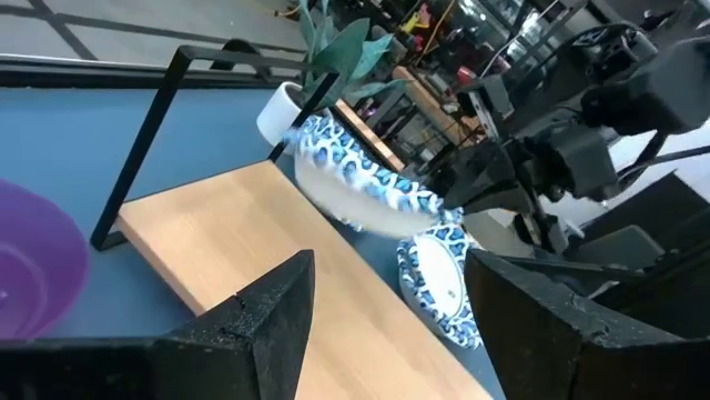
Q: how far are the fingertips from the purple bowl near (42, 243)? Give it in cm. ~27 centimetres
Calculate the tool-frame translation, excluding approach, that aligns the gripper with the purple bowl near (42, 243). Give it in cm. left 23 centimetres, down 5 centimetres
